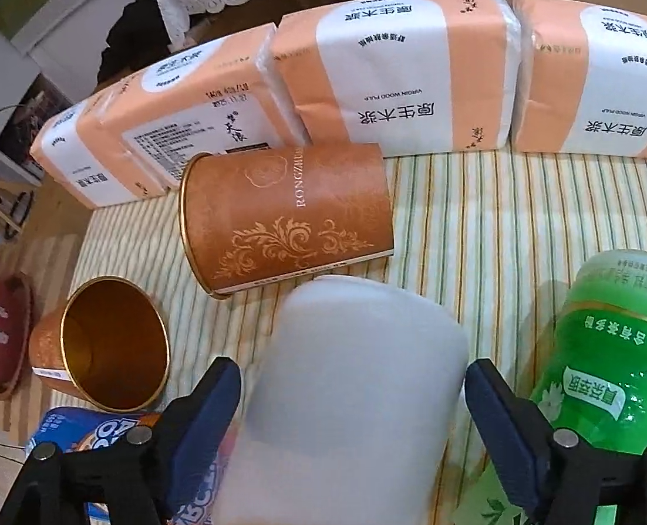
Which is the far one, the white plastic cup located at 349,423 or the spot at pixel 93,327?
The spot at pixel 93,327.
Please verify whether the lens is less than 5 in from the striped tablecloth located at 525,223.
No.
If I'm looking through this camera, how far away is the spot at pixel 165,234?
9.3 in.
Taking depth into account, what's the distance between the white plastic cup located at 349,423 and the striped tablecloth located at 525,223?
5.5 in.
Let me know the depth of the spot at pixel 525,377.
5.5 in.
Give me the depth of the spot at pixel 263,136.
7.4 in.
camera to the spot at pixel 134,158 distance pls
8.3 in.
